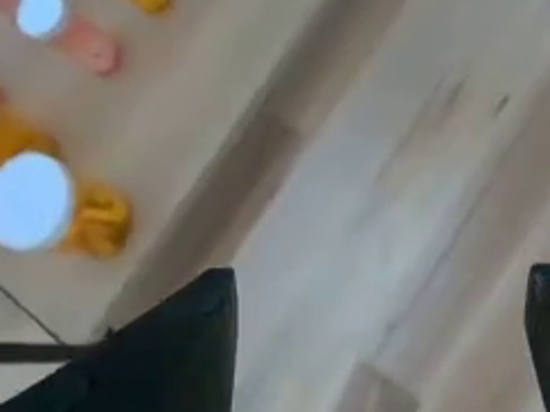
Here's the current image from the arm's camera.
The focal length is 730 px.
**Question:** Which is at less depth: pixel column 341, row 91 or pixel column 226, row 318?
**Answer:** pixel column 226, row 318

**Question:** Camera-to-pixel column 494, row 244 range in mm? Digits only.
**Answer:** 380

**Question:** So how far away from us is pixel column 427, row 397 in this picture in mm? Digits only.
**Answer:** 375

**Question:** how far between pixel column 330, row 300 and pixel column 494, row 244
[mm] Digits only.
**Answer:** 93

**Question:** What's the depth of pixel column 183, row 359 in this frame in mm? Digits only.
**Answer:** 79

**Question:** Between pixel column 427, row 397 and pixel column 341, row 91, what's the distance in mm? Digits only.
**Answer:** 177

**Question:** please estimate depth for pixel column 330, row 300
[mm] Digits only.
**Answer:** 401

